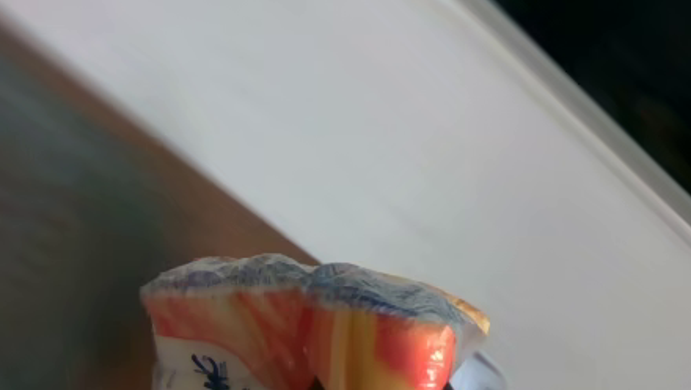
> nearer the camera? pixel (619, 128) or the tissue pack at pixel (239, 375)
the tissue pack at pixel (239, 375)
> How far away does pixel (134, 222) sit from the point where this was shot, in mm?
around 570 mm
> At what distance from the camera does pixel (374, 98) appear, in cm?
around 54.7 cm
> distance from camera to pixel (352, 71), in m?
around 0.539 m
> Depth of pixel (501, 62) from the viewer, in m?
around 0.492 m
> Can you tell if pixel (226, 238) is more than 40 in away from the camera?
no
